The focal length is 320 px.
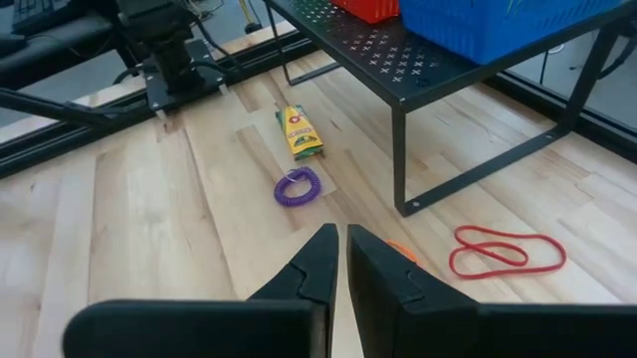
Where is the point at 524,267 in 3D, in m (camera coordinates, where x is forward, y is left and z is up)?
(0.258, -0.169, -0.070)

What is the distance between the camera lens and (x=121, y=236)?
1.184 feet

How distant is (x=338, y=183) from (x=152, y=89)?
0.379m

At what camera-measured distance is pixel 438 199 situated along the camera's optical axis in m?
0.316

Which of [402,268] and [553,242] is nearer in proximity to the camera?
[402,268]

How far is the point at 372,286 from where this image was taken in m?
0.070

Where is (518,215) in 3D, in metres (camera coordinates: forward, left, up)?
(0.290, -0.184, -0.031)

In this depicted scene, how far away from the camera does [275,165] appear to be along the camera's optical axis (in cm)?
39.3

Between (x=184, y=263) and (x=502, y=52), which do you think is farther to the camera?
(x=184, y=263)

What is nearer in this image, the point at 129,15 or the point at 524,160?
the point at 524,160

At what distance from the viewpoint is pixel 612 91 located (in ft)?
1.162

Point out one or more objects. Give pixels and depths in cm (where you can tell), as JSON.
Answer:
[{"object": "purple coiled band", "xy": [298, 186]}, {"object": "red rubber band", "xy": [507, 250]}, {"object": "crayon box", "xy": [298, 133], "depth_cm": 40.3}]

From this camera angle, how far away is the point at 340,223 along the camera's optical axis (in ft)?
1.050

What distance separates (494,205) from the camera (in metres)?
0.302

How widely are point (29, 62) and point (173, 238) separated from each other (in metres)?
0.628

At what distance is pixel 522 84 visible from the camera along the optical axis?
384mm

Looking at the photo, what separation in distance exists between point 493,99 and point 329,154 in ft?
0.717

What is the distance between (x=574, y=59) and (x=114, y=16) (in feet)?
2.915
